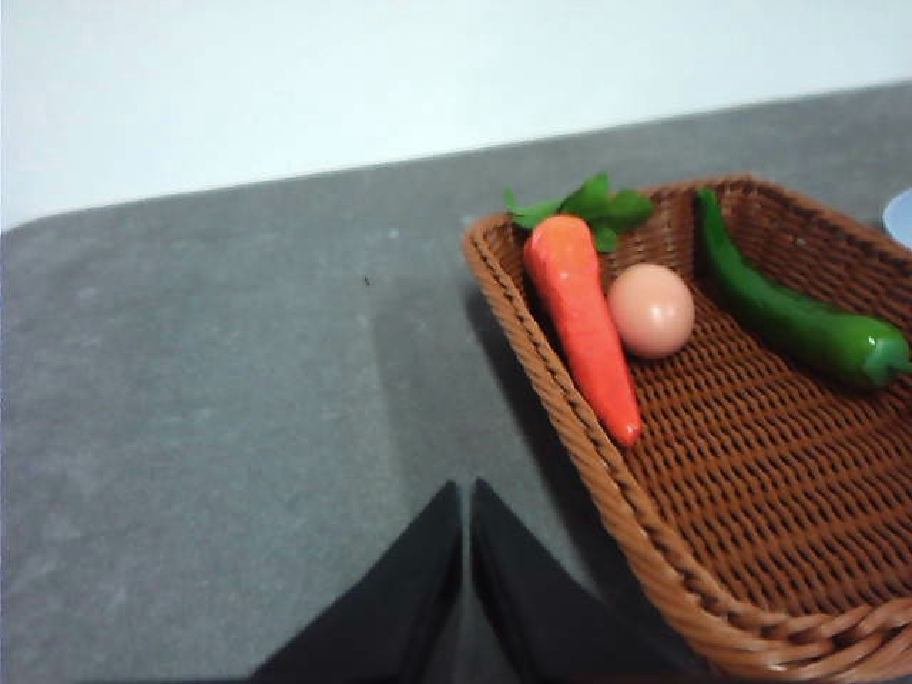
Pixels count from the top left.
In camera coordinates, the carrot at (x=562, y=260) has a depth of 0.34 m.
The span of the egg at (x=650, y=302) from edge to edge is 0.04 m.
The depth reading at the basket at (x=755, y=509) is 0.26 m.
